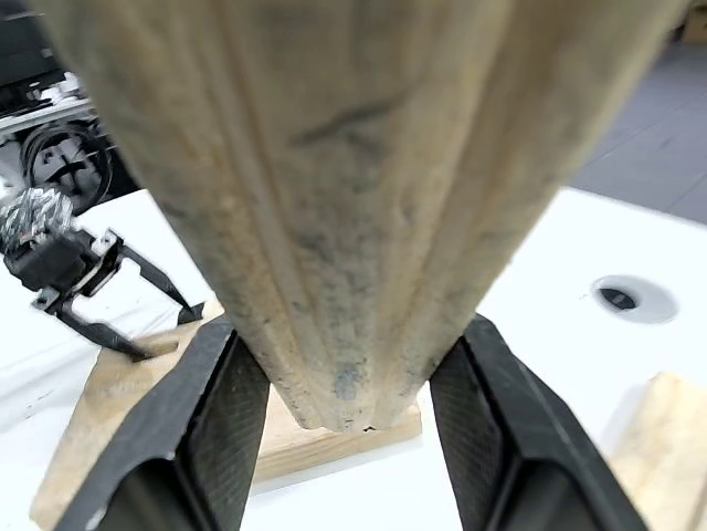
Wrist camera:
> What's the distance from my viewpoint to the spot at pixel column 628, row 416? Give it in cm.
It's about 20.4 cm away.
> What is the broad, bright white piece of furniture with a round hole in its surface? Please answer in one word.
Table
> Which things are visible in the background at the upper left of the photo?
Coiled black cable, a desk edge, dark equipment
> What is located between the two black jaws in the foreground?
A long, grooved piece of wood is between the jaws.
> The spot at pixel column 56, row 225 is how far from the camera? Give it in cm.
About 23.0 cm.
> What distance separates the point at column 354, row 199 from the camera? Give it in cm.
I'd say 4.3 cm.
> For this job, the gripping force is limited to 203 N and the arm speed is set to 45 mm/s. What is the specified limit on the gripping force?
203 N
